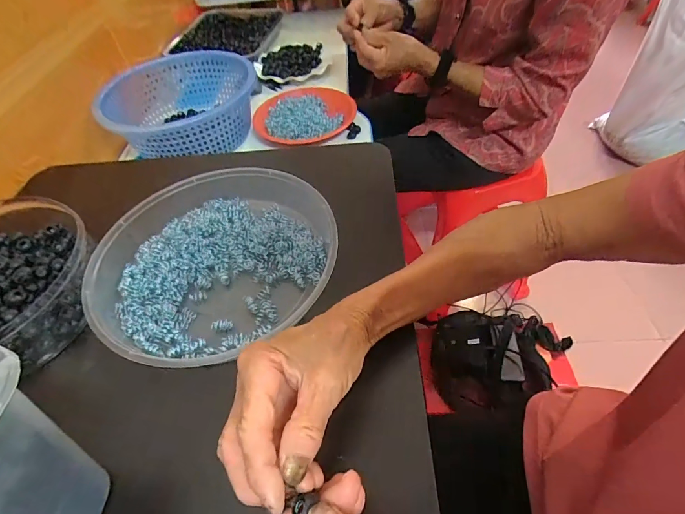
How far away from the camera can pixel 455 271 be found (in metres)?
0.317

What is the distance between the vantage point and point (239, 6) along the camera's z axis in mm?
1163

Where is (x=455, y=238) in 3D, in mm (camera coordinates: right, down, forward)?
(98, -16, 327)

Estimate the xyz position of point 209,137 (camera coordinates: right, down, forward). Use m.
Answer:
(-0.227, -0.203, 0.641)

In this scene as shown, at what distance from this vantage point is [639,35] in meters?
1.686

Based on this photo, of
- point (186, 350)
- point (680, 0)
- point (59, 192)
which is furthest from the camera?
point (680, 0)

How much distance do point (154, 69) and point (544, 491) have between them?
0.935 meters

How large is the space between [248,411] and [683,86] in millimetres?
1685

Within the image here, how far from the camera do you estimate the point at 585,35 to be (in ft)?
1.754

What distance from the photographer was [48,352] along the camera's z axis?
33.5 cm

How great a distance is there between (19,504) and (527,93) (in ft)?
2.483

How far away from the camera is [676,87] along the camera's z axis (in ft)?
4.070

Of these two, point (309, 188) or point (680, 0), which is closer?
point (309, 188)

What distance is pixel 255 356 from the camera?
0.232 meters

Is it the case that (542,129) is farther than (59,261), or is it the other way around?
(542,129)

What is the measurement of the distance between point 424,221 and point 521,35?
795mm

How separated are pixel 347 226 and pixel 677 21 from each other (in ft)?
3.974

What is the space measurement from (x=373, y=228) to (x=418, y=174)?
0.152m

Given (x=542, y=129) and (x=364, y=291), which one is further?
(x=542, y=129)

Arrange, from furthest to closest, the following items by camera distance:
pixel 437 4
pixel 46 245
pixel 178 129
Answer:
pixel 437 4 > pixel 178 129 > pixel 46 245

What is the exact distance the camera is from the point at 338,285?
86.7 centimetres

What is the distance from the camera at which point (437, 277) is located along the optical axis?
0.311m

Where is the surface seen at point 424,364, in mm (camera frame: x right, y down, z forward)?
(187, 244, 854)
